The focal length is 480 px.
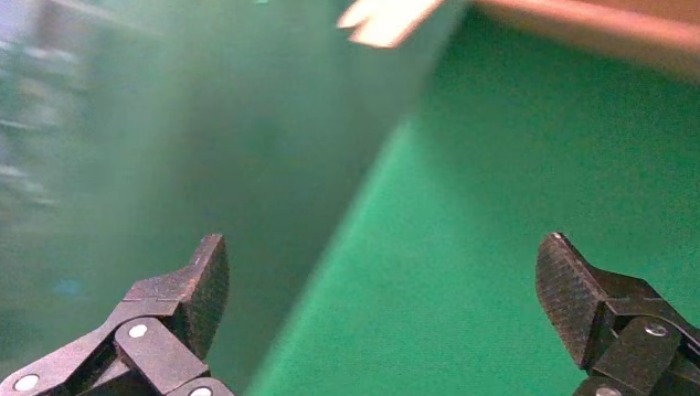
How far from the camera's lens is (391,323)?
30.3 centimetres

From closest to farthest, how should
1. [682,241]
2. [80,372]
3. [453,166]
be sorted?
1. [80,372]
2. [682,241]
3. [453,166]

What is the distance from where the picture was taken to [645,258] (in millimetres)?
213

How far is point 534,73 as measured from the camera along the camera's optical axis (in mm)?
252

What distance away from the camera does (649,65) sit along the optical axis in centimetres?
21.4

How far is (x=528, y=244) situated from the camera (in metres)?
0.249

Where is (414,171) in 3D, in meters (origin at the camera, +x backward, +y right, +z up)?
(-0.298, 0.040, 0.016)

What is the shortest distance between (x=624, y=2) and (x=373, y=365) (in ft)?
0.805

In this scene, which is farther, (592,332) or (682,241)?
(682,241)

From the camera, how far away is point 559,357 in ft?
0.764

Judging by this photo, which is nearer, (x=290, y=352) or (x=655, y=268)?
(x=655, y=268)

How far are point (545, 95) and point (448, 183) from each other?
71 millimetres

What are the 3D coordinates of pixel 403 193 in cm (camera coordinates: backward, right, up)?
(-30.3, 3.4, 0.2)

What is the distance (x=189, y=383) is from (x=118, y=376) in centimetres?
2.0

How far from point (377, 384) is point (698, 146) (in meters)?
0.221

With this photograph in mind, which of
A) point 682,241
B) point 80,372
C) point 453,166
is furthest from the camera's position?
point 453,166

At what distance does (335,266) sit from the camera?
1.108 ft

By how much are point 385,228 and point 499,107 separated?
0.102m

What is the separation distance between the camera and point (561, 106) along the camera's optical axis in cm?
24.2

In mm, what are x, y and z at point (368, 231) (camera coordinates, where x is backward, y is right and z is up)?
(-320, 12, -22)

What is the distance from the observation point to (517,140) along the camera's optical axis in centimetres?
25.6

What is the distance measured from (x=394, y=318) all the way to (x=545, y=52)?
0.176 meters

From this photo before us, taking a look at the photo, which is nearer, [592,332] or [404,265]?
[592,332]
